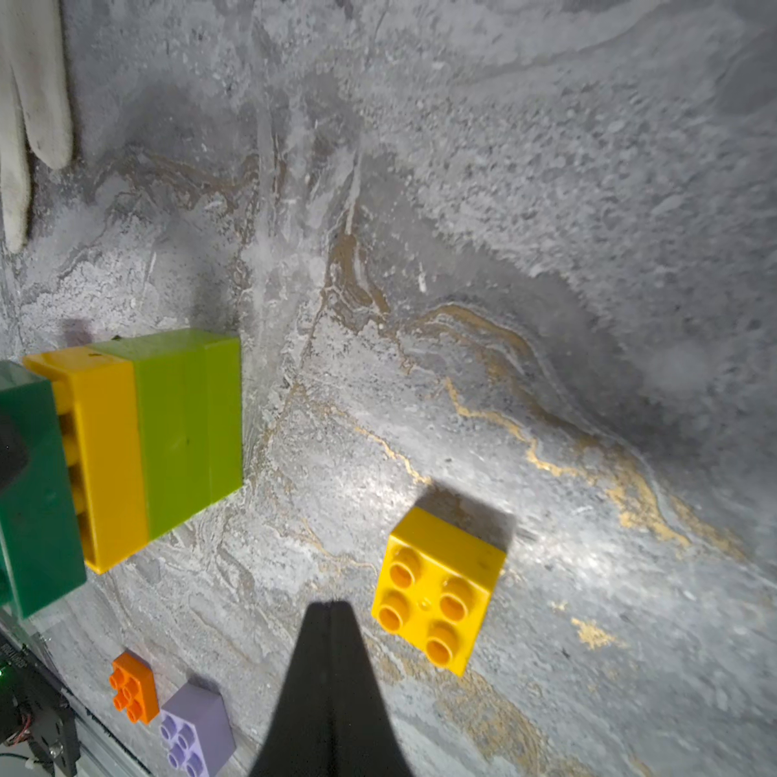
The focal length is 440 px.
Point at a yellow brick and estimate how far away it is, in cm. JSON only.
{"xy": [440, 568], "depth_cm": 12.6}
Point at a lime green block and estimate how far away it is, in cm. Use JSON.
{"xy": [186, 362], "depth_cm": 15.8}
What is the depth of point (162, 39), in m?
0.171
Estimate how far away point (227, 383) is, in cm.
17.6
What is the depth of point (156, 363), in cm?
14.9
